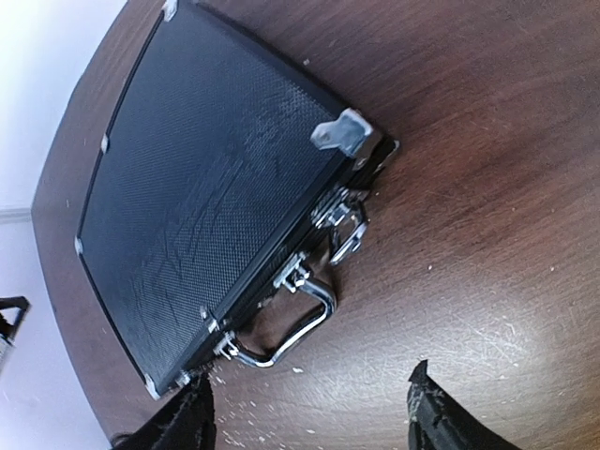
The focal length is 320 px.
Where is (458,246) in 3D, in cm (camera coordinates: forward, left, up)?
(16.9, -8.9, -1.3)

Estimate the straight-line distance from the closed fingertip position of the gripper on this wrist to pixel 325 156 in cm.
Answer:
9.7

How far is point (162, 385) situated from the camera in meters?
0.236

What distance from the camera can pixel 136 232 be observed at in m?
0.224

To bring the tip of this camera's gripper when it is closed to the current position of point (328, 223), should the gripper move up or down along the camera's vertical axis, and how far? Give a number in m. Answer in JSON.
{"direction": "up", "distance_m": 0.054}

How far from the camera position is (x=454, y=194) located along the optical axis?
0.551 ft

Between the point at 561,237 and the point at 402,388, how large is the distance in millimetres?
142

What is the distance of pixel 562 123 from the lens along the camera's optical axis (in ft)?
0.428

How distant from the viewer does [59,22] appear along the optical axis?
30.6cm

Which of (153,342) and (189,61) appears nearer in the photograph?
(189,61)

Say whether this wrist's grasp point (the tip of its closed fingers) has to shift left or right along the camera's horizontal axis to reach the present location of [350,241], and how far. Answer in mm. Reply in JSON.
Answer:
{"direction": "right", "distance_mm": 27}

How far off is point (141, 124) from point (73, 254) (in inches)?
16.41

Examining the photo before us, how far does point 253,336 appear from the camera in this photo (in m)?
0.255

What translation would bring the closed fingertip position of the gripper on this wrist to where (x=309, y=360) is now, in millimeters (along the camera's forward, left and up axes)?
(137, -2, -51)

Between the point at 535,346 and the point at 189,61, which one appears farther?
the point at 189,61

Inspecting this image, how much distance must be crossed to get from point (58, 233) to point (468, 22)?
721 mm

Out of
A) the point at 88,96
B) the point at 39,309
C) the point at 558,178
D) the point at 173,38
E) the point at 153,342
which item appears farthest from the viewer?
the point at 39,309

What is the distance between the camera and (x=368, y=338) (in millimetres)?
203

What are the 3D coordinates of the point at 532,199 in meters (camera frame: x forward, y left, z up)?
(0.145, -0.126, 0.013)

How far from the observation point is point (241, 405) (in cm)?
27.6

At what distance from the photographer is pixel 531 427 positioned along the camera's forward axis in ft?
0.478

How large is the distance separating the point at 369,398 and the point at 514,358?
10.7 centimetres

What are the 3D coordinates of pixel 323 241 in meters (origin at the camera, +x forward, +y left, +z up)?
(0.211, -0.013, -0.012)

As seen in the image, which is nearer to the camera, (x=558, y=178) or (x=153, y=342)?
(x=558, y=178)

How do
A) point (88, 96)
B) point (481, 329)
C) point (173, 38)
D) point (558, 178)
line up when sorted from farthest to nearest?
point (88, 96)
point (173, 38)
point (481, 329)
point (558, 178)

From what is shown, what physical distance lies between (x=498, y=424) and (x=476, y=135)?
0.621ft
